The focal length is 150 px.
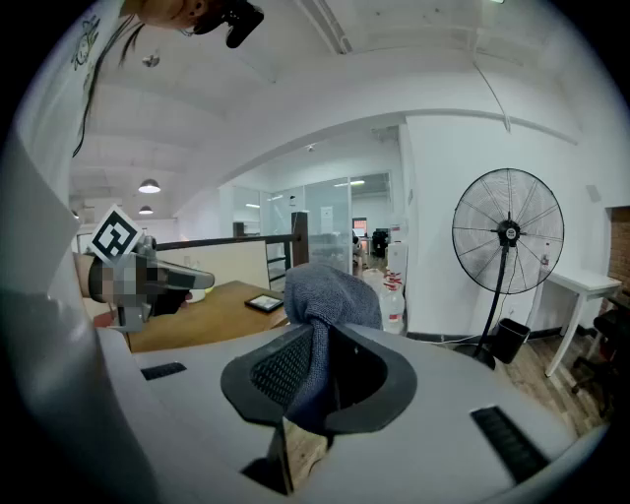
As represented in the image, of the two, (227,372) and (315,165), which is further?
(315,165)

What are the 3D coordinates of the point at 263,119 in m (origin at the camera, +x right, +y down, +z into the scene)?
(-0.893, -1.965, 1.682)

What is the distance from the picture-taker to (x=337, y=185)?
3412mm

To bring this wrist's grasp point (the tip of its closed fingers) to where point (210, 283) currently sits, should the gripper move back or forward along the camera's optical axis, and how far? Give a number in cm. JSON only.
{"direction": "forward", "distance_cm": 8.5}

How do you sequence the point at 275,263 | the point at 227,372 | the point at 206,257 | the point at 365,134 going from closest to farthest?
the point at 227,372
the point at 206,257
the point at 275,263
the point at 365,134

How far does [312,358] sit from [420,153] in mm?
1531

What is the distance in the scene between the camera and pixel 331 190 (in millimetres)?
3495

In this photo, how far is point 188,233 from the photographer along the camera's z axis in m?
3.69

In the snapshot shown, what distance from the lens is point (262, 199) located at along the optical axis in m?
4.07

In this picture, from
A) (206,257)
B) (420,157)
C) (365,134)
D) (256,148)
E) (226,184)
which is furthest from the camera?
(226,184)

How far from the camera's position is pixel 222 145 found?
221.0 centimetres

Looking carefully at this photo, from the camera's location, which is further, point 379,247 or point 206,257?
point 379,247

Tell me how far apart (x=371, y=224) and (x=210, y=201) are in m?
4.68

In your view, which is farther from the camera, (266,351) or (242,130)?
(242,130)

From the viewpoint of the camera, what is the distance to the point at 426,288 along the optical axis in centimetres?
111.0

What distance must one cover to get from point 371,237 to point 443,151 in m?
3.96

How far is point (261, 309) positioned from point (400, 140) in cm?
334.4

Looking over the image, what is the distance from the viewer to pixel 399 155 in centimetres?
263.7

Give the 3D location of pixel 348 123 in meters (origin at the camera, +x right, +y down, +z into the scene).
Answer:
(0.261, -1.304, 1.221)

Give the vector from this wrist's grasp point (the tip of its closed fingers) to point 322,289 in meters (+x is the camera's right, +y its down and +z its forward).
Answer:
(0.006, -0.025, 0.000)

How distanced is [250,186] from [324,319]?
4.49 metres

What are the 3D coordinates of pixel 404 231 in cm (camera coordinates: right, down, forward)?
(123.8, -30.0, 209.9)

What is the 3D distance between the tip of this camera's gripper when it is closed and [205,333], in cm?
48.9

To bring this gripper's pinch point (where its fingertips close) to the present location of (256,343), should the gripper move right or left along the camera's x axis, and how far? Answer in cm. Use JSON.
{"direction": "left", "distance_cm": 3.0}

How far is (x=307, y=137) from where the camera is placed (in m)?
1.48

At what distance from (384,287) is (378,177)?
289.0 centimetres

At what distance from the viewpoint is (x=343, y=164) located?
3.20m
